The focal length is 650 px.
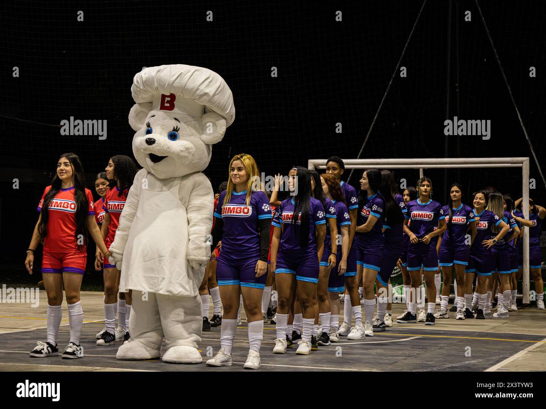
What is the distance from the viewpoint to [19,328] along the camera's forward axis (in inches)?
346

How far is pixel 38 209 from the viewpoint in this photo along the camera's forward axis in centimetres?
672

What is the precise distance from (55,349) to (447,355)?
3957 mm

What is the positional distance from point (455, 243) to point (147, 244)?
5.94 meters

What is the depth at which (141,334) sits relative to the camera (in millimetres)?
6183

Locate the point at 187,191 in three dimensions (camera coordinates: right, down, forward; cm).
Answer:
(-82, -12, 630)

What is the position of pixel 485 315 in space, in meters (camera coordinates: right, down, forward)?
(3.69, 1.92, 11.33)

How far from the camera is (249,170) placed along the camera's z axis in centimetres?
617

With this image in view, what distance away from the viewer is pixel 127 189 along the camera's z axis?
7.56m

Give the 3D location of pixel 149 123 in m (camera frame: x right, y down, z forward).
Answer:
(-1.20, -0.79, 6.35)

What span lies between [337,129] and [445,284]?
17.7 ft

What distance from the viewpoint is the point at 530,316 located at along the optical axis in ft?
37.1

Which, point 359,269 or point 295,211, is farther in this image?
point 359,269

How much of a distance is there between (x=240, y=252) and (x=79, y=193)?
186 centimetres

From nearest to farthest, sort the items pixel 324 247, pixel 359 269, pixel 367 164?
pixel 324 247 → pixel 359 269 → pixel 367 164

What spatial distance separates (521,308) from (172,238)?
9049mm

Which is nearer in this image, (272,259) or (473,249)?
(272,259)

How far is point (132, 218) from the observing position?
6394 millimetres

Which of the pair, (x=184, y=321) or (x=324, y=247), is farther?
(x=324, y=247)

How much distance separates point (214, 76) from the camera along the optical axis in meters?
6.39

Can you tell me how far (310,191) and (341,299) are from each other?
745cm

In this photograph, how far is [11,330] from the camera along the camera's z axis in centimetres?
853

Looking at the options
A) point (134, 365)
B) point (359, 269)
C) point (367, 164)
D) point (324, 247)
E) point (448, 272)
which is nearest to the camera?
point (134, 365)
